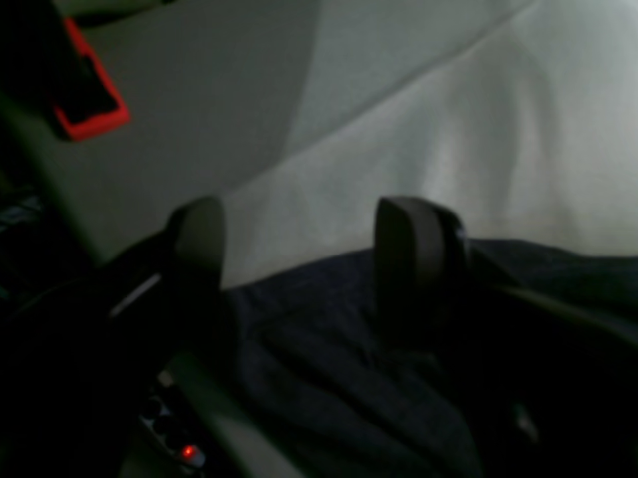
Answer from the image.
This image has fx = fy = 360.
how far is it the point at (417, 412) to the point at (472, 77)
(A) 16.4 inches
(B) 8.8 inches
B

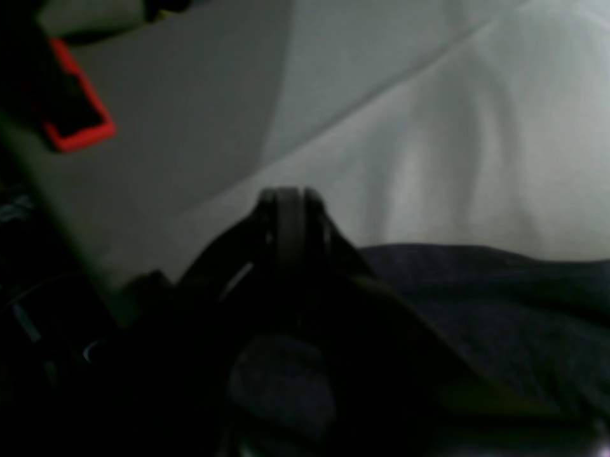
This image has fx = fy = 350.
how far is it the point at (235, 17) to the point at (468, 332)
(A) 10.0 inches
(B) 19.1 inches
A

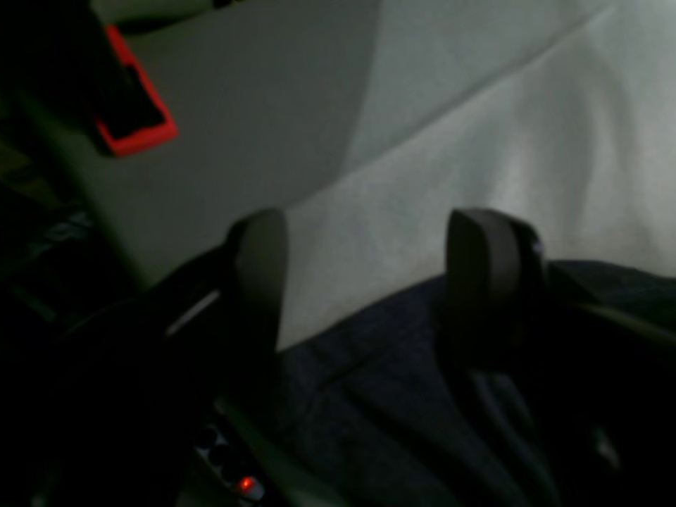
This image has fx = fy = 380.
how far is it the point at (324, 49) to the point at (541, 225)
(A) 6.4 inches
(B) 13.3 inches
A

